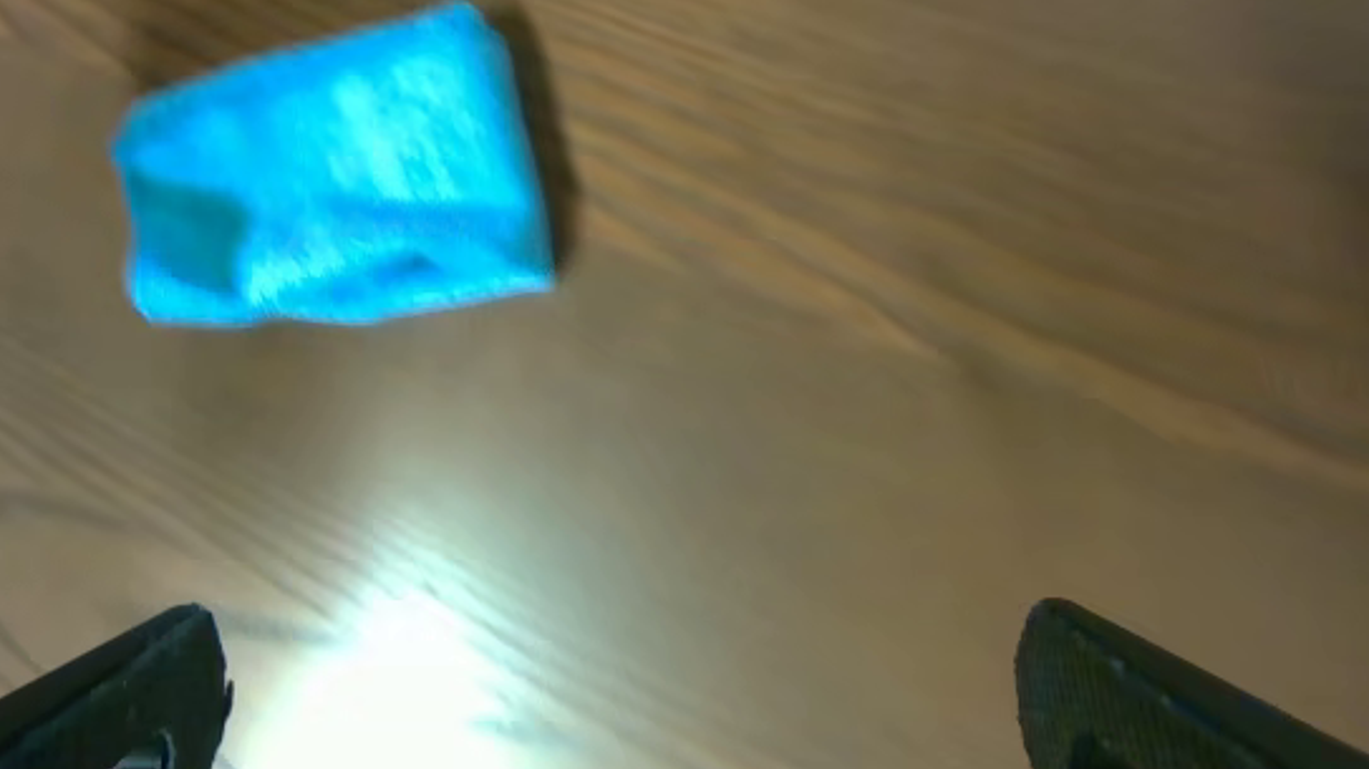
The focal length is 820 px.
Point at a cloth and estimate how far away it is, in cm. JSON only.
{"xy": [326, 170], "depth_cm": 29.9}
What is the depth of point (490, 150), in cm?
29.6
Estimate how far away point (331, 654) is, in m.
0.320
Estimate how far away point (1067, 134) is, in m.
0.294
